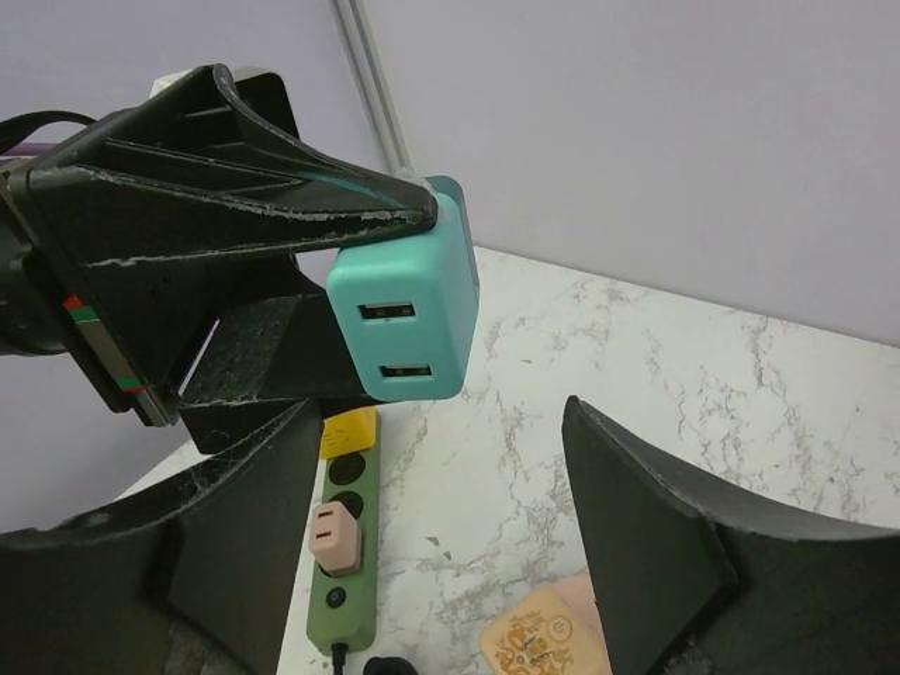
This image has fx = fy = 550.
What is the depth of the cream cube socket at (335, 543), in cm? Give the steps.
True size ≈ 5.7 cm
Opposite edges: (335, 502), (335, 575)
Size in the image = 575 − 502 = 73 px
Depth = focal length × true size / size in the image = 550 × 5.7 / 73 = 42.9 cm
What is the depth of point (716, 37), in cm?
45.2
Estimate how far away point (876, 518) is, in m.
0.400
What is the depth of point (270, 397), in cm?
14.9
